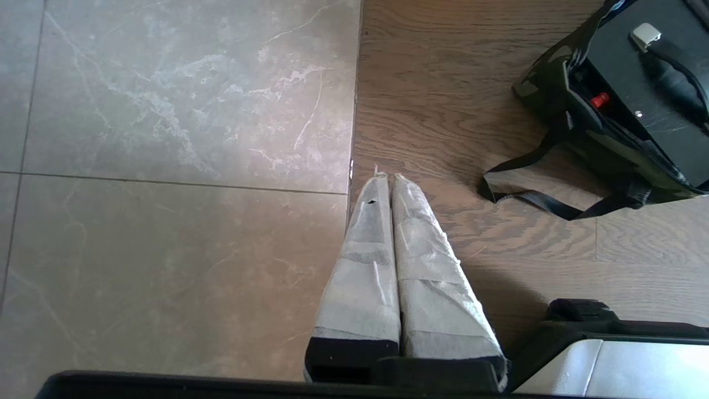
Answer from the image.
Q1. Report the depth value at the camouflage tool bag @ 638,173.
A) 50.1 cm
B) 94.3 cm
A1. A

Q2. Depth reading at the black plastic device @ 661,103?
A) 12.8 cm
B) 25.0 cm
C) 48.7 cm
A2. C

